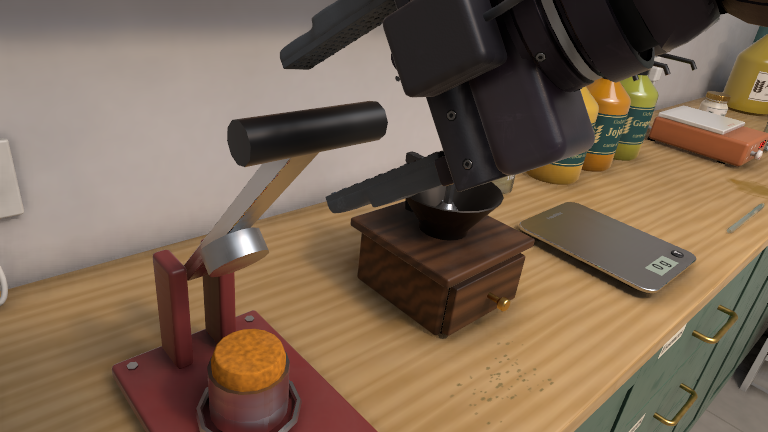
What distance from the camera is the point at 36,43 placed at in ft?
1.719

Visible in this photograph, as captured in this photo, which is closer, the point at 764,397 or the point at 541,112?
the point at 541,112

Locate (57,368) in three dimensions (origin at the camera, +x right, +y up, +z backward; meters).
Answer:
(-0.306, -0.143, -0.503)

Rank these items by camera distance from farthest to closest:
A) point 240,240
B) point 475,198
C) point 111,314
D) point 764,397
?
1. point 764,397
2. point 475,198
3. point 111,314
4. point 240,240

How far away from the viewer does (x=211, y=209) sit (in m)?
0.736

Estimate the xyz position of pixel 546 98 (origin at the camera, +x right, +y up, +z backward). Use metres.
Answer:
(0.059, 0.043, -0.195)

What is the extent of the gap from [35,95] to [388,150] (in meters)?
0.529

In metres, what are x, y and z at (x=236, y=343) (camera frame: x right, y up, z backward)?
(-0.121, -0.104, -0.441)

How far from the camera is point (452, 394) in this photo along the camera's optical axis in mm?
527

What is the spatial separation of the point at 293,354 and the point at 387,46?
0.508 meters

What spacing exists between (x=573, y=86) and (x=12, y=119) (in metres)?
0.556

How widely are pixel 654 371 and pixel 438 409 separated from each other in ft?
1.425

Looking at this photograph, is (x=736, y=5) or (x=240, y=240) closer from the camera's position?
(x=736, y=5)

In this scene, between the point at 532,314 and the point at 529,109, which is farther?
the point at 532,314

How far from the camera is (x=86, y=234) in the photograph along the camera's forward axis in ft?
2.079

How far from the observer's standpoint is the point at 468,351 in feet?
1.923

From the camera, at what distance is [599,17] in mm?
170

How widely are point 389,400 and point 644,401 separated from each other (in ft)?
1.691

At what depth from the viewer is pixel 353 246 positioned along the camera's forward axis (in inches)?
29.80

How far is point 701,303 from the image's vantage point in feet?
2.421

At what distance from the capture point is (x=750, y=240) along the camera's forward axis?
2.998 ft

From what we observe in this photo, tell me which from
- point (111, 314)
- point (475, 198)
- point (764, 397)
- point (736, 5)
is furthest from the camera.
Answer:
point (764, 397)

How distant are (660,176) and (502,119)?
109.4cm
